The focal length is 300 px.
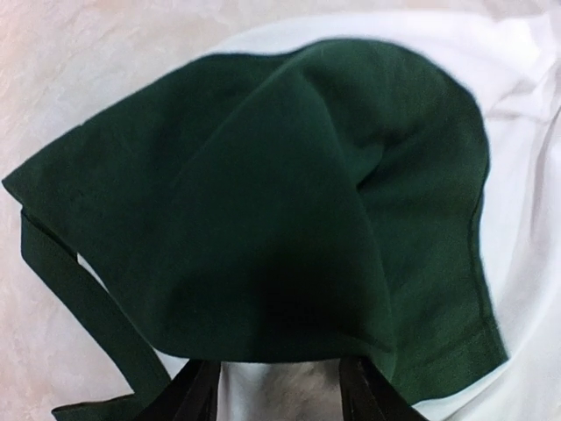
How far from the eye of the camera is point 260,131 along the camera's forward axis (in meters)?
0.121

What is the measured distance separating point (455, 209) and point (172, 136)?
0.486 ft

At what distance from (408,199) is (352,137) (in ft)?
0.131

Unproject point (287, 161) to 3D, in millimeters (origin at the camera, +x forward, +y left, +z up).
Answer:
(118, -3, 18)

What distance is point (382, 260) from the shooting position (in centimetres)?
13.2

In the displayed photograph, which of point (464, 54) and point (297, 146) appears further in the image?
point (464, 54)

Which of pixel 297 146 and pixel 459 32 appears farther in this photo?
pixel 459 32

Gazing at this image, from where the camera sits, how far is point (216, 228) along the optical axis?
0.396 ft

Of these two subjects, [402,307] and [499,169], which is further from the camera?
[499,169]

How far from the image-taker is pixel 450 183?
0.133 m

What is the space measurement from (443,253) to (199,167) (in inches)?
4.92

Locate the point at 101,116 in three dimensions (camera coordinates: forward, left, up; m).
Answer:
(0.131, 0.091, 0.046)

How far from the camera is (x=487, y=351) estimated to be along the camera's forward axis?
0.394 feet

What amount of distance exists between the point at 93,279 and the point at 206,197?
2.94 inches

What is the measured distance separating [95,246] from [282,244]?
0.303 ft

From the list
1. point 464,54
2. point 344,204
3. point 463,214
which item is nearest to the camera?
point 344,204

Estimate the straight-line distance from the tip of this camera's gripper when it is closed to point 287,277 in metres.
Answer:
0.033

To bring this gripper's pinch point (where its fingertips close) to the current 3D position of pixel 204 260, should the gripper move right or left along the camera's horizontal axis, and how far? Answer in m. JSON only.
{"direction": "left", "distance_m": 0.031}

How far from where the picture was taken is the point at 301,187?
0.115 m

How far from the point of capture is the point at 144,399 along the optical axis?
4.61 inches

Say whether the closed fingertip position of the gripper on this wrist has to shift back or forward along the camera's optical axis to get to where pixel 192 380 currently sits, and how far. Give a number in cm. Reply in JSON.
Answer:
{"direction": "back", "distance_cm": 2.4}

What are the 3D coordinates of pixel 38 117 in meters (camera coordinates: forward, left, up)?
(0.155, 0.166, 0.062)

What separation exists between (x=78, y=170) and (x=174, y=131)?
5.4 centimetres

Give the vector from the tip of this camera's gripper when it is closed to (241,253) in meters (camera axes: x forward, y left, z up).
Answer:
(0.026, 0.015, 0.034)

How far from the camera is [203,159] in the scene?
125 millimetres

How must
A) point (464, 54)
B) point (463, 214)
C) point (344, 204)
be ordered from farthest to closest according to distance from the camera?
1. point (464, 54)
2. point (463, 214)
3. point (344, 204)

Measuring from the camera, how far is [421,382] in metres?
0.116
